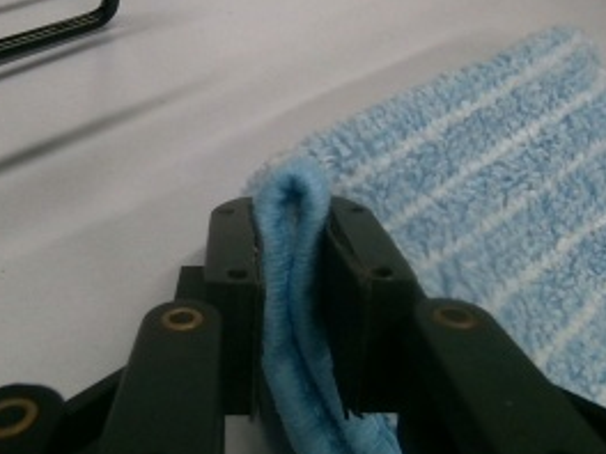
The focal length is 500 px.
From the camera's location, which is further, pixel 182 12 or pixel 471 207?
pixel 182 12

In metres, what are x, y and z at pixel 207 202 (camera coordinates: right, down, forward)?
(-0.023, -0.006, 0.117)

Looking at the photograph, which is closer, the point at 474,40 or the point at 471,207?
the point at 471,207

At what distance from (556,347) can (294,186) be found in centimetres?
6.1

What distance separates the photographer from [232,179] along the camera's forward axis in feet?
0.401

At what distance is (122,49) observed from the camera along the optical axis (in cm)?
12.4

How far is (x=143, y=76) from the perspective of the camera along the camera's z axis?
0.123 m

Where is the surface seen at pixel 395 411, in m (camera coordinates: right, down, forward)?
(0.013, 0.026, 0.074)

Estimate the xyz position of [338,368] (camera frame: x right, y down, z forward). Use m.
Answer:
(0.005, 0.022, 0.080)

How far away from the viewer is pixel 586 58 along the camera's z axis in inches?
5.91

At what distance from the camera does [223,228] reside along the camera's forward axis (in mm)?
84

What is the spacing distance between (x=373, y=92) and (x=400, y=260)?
0.296 ft

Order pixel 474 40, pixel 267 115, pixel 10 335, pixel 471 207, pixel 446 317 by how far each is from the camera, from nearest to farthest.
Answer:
1. pixel 446 317
2. pixel 10 335
3. pixel 471 207
4. pixel 267 115
5. pixel 474 40

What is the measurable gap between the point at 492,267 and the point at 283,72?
76 mm

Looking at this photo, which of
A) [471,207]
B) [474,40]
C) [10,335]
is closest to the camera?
[10,335]

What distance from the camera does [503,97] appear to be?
12.7cm

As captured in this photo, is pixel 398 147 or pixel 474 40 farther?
pixel 474 40

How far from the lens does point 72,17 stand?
121mm

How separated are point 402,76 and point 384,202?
2.80 inches

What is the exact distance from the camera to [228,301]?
6.8 cm

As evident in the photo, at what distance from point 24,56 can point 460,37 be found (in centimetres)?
14.0

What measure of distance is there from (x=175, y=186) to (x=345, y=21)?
0.084m

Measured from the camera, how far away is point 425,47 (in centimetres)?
17.0
